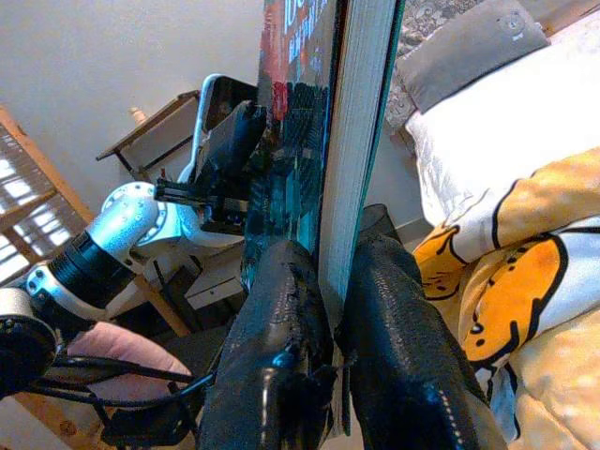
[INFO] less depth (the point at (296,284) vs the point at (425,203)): the point at (296,284)
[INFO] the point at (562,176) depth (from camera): 34.7 cm
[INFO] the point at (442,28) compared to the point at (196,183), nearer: the point at (196,183)
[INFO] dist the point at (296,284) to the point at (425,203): 80.4 cm
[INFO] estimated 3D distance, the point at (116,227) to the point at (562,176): 38.8 cm
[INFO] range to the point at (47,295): 28.9 cm
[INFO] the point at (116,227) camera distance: 29.5 cm
